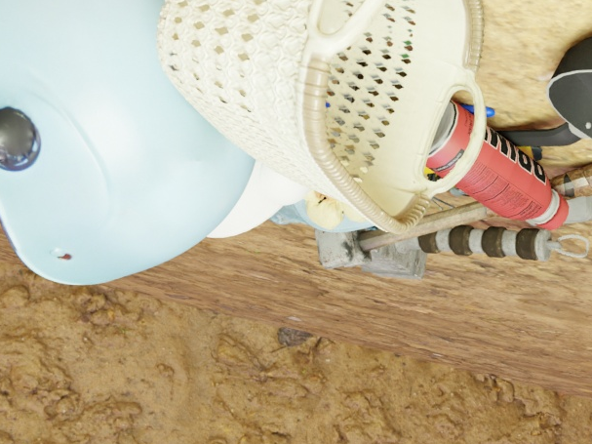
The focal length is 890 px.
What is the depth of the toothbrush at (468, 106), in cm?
83.6
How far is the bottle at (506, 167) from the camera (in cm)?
82.7
